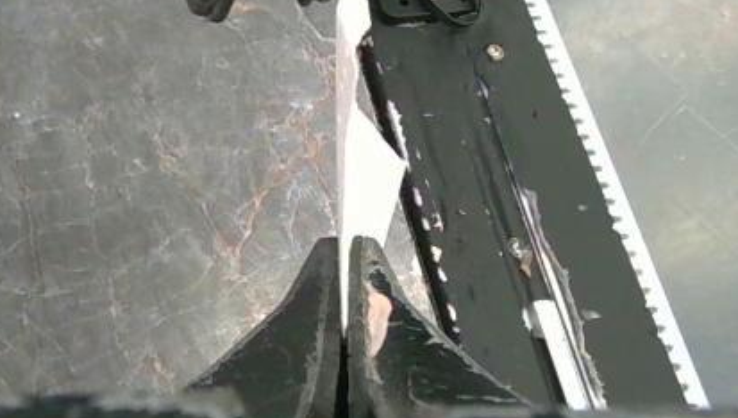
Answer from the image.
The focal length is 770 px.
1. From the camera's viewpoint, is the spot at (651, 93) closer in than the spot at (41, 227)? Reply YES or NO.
NO.
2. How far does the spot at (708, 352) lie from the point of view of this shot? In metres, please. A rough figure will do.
0.43 m.
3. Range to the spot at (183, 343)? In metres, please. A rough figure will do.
0.38 m.
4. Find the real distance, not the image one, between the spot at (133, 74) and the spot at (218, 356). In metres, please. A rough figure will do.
0.16 m.
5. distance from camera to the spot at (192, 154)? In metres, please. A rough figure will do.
0.41 m.
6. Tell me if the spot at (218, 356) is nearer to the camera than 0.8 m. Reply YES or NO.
YES.
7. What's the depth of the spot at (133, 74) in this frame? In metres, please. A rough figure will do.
0.42 m.
